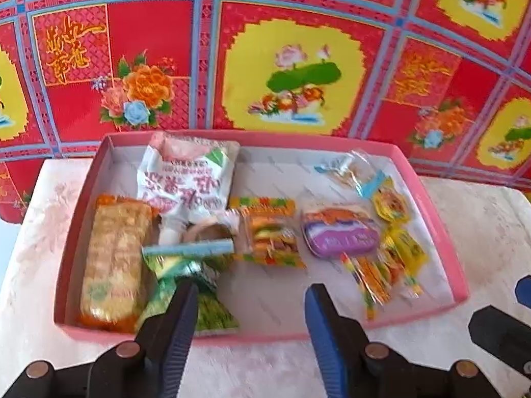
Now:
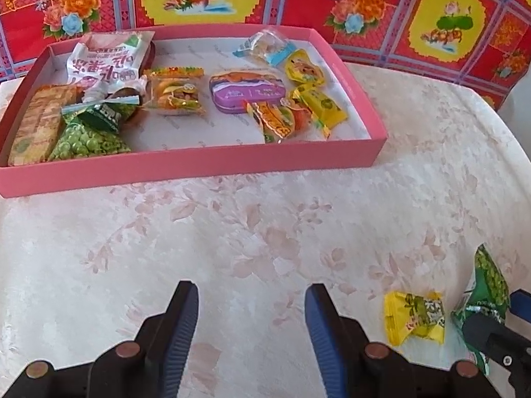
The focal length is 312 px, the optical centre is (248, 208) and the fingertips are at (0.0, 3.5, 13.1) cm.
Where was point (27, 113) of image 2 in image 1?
[93, 238]
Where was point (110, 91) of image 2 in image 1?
[192, 219]
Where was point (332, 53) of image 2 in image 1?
[414, 177]
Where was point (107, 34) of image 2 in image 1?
[184, 139]
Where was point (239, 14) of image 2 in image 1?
[327, 126]
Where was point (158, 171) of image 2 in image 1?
[261, 339]
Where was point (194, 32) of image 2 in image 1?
[277, 143]
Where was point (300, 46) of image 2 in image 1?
[387, 171]
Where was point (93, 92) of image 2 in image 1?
[172, 221]
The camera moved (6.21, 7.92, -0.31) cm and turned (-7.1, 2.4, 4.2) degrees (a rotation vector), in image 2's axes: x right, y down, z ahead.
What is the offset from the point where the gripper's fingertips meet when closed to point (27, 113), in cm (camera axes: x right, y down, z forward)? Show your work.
Match in image 1: (93, 238)
Lens distortion: too large to triangulate
Estimated depth: about 19.0 cm
Right of the camera: about -17.3 cm
Down from the camera: about -7.5 cm
Offset = (right, down, depth) - fingertips = (-17.3, -7.5, 19.0) - (0.0, 3.5, 13.1) = (-17.3, -11.0, 5.9) cm
Is that point where the fingertips would close? no
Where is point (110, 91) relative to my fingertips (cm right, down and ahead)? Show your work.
Match in image 1: (192, 219)
Lens distortion: too large to triangulate
Estimated depth: about 22.1 cm
Right of the camera: about -11.2 cm
Down from the camera: about -9.5 cm
Offset = (right, down, depth) - fingertips = (-11.2, -9.5, 22.1) - (0.0, 3.5, 13.1) = (-11.2, -13.0, 9.0) cm
Is that point where the fingertips would close? no
